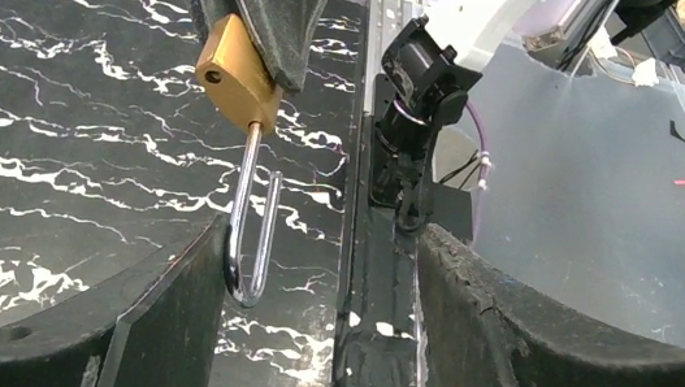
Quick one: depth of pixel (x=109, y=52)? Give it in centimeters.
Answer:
The camera is 60cm from pixel (x=109, y=52).
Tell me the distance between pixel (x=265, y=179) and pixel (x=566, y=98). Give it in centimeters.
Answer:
Roughly 47cm.
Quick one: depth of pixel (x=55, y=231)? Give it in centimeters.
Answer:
It's about 47cm away.
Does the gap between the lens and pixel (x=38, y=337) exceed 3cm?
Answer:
yes
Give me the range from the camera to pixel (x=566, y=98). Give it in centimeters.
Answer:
Depth: 79cm.
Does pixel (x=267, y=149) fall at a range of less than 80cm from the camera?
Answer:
yes
